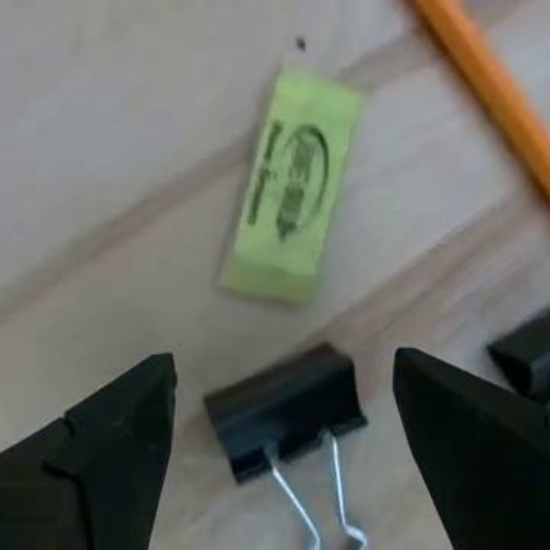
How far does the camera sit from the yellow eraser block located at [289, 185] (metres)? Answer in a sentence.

The range from the camera to the yellow eraser block located at [289, 185] is 0.11 metres.

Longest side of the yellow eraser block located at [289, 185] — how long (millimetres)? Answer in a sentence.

The true length of the yellow eraser block located at [289, 185], not its pixel size, is 48 millimetres.

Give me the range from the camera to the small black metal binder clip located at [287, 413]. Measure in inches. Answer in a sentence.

From the lens, the small black metal binder clip located at [287, 413] is about 4 inches away.

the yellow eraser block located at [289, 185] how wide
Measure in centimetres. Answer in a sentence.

Measured across, the yellow eraser block located at [289, 185] comes to 2 centimetres.

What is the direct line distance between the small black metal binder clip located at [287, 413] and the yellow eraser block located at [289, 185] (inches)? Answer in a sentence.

Going straight from the small black metal binder clip located at [287, 413] to the yellow eraser block located at [289, 185] covers 2 inches.

